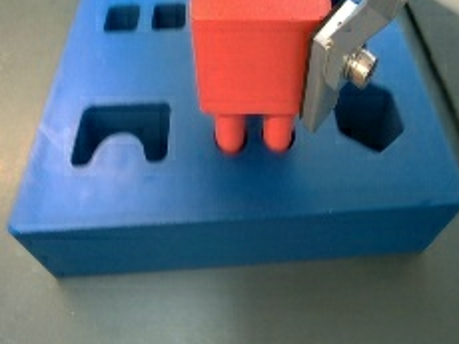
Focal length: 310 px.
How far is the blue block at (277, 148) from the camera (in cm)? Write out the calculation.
Actual span ≈ 23.3 cm
Edges: (57, 77), (458, 207)
Apparent span = √((458 - 57)² + (207 - 77)²) = 422 px
Distance from the camera = focal length × actual span / apparent span = 310 × 23.3 / 422 = 17.1 cm
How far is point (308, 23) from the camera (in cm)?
11.1
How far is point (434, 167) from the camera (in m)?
0.167
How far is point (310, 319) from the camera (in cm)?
17.6
